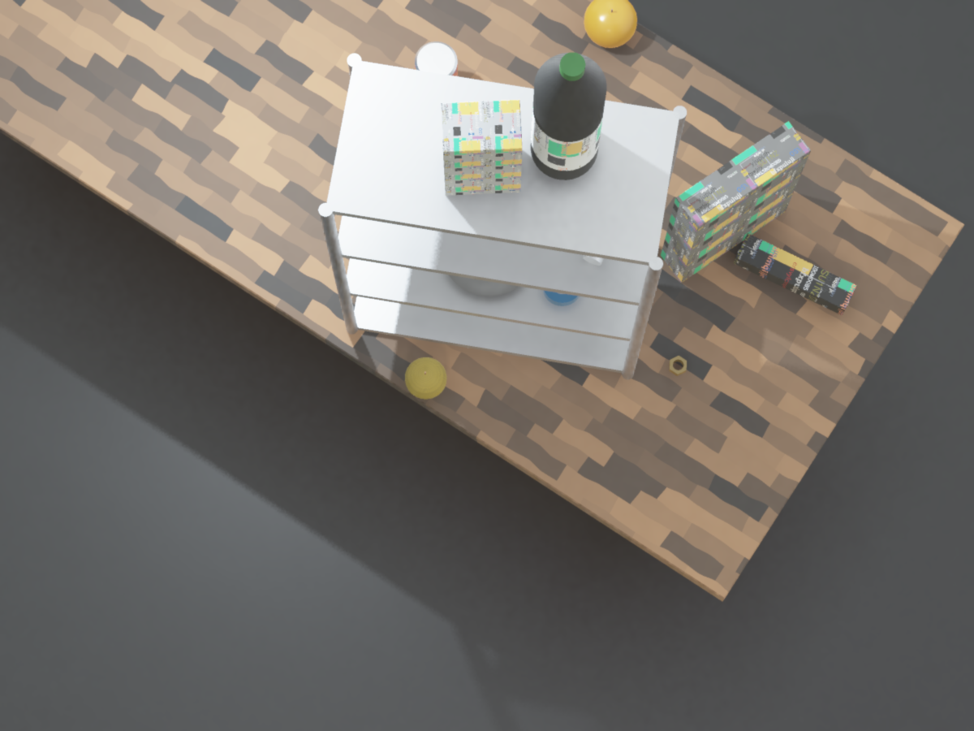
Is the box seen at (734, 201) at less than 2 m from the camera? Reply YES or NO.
NO.
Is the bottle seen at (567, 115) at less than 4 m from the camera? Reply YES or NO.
YES.
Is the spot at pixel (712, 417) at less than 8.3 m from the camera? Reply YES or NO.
YES.
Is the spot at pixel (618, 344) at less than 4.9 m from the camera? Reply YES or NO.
YES.
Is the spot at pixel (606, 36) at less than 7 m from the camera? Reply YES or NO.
YES.
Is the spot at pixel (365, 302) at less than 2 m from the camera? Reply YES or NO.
NO.
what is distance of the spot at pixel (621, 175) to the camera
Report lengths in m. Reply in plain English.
The estimated depth of the spot at pixel (621, 175) from the camera is 3.1 m.
